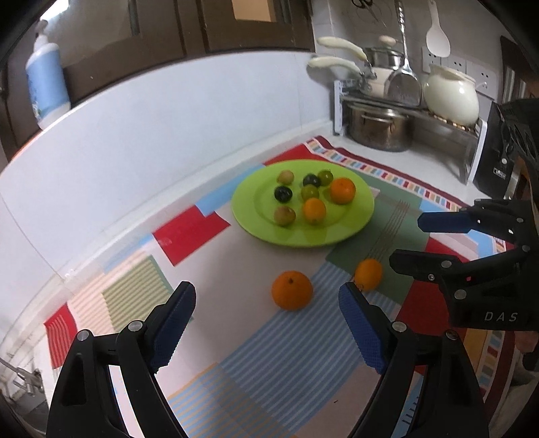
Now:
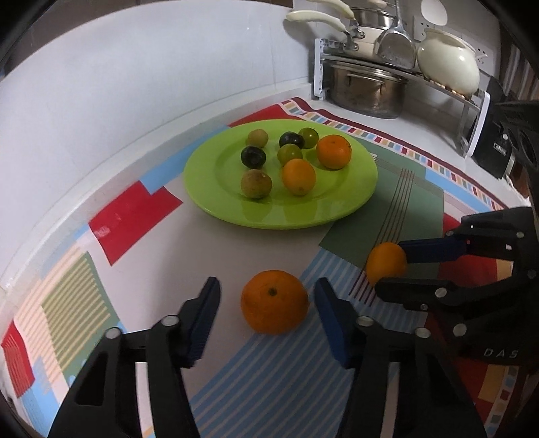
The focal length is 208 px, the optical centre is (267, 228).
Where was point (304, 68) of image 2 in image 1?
[326, 107]
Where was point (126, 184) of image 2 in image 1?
[184, 207]
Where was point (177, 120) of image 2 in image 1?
[223, 159]
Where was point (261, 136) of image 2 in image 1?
[288, 177]
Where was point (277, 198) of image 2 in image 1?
[298, 225]
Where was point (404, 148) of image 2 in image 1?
[406, 182]
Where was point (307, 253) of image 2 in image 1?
[316, 264]
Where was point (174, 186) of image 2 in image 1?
[222, 212]
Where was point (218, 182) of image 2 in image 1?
[257, 211]
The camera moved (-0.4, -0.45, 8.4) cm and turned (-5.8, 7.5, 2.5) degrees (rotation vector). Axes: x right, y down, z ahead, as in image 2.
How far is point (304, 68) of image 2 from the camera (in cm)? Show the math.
Match in image 1: (326, 107)
Lens distortion: too large to triangulate
Depth ~ 37.6 cm
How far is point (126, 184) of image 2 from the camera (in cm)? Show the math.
Match in image 1: (184, 207)
Lens distortion: too large to triangulate
Depth ~ 20.7 cm
